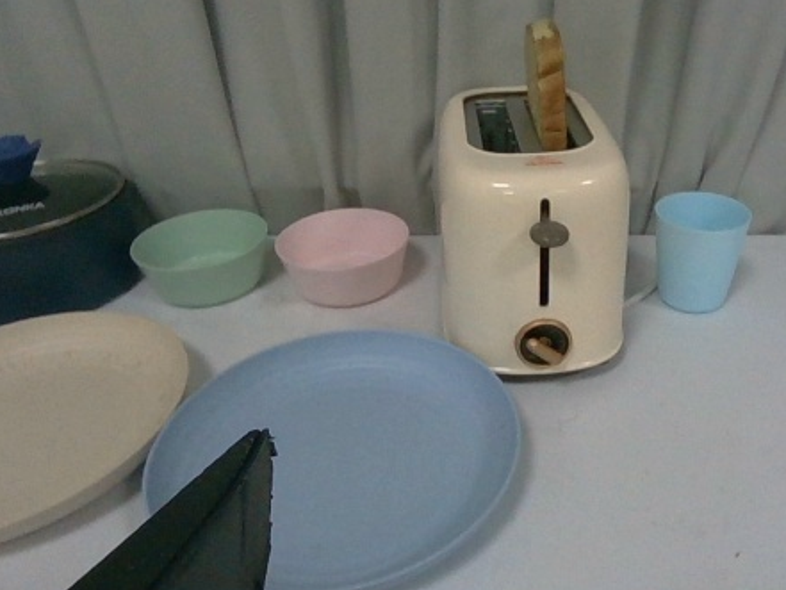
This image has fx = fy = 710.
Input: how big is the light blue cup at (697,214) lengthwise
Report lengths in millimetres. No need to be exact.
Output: approximately 105 mm
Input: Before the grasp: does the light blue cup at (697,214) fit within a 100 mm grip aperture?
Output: yes
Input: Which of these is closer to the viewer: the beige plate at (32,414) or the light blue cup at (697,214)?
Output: the beige plate
